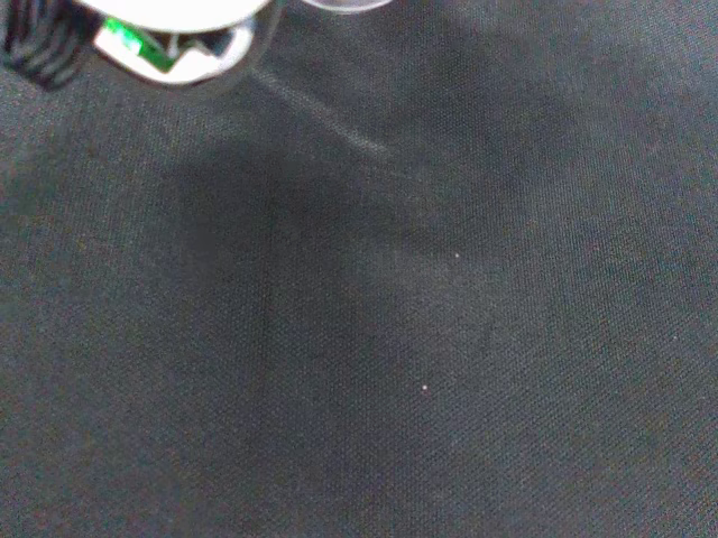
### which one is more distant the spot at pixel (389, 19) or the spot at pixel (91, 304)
spot at pixel (389, 19)

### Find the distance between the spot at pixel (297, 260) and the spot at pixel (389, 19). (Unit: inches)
2.7

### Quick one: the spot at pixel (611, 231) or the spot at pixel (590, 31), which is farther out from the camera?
spot at pixel (590, 31)

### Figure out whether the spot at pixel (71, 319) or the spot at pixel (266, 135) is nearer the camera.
spot at pixel (71, 319)

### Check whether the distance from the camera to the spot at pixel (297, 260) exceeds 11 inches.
No.

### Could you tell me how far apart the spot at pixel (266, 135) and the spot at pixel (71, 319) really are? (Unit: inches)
2.1

